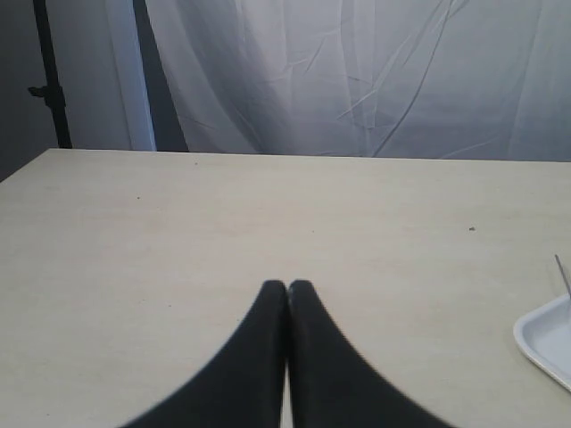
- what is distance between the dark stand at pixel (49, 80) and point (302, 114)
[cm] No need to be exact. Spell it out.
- Forty-eight centimetres
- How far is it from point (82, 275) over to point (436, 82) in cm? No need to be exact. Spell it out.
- Seventy-two centimetres
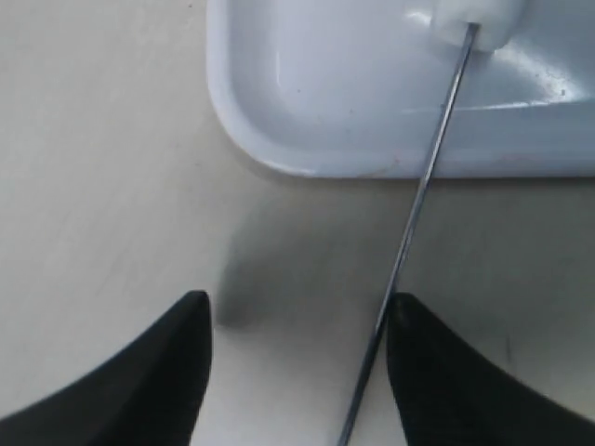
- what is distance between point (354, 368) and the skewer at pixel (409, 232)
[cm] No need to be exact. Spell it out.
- Four centimetres
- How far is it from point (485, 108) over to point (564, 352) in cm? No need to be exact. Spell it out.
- Seven centimetres
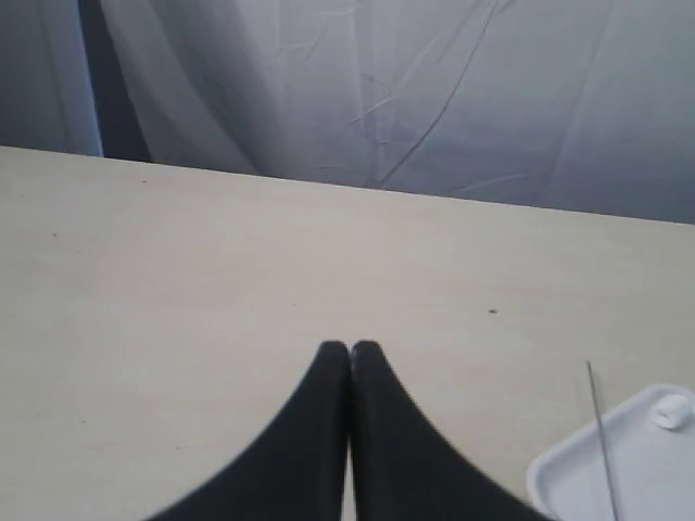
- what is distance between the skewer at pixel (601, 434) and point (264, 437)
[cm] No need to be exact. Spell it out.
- Forty-one centimetres
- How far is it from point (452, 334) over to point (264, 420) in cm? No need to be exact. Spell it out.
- Twenty centimetres
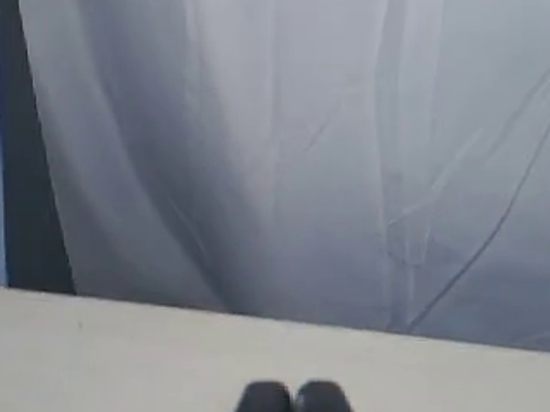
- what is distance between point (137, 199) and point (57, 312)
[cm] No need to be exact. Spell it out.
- Twenty-seven centimetres
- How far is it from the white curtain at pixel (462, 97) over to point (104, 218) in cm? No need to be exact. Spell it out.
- Forty-four centimetres
